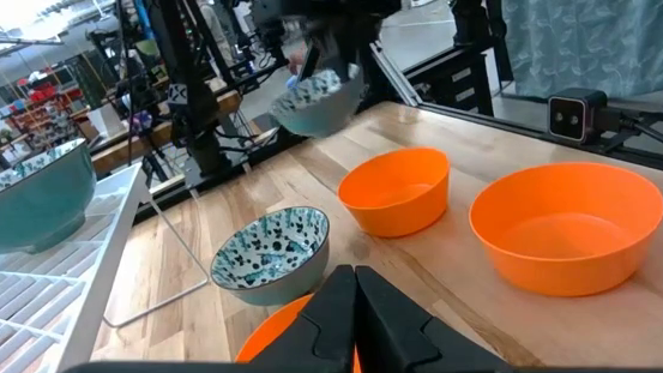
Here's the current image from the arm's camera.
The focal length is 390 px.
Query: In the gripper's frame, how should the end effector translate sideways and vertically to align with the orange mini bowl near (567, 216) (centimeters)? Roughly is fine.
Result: 20cm right and 5cm down
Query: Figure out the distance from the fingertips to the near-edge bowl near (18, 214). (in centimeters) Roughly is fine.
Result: about 26cm
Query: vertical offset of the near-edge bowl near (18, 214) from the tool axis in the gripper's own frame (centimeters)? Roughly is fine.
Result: 3cm down
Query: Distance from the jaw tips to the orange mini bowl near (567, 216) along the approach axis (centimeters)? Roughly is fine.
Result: about 21cm
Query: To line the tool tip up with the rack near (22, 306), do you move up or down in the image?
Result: down
